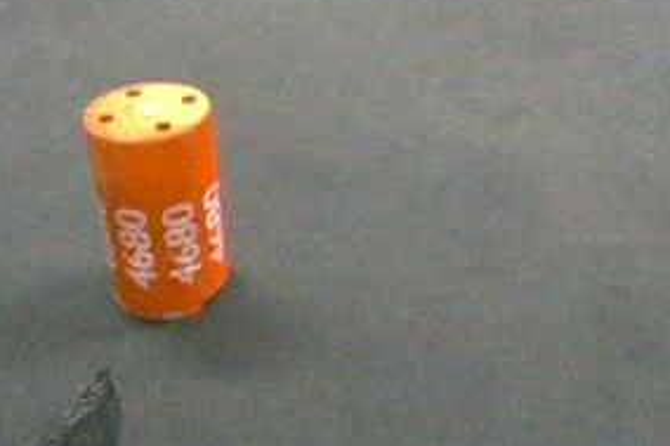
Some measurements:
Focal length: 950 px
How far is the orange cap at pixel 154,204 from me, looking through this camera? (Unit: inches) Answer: 13.3 inches
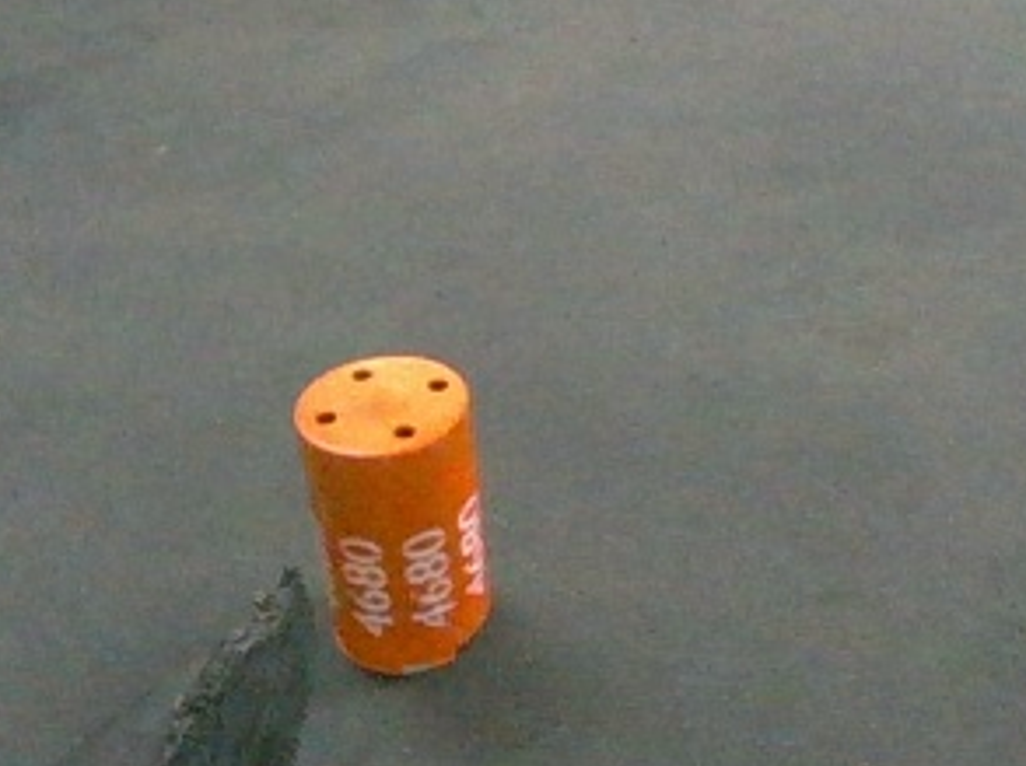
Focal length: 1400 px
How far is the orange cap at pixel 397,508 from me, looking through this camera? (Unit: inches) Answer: 14.3 inches
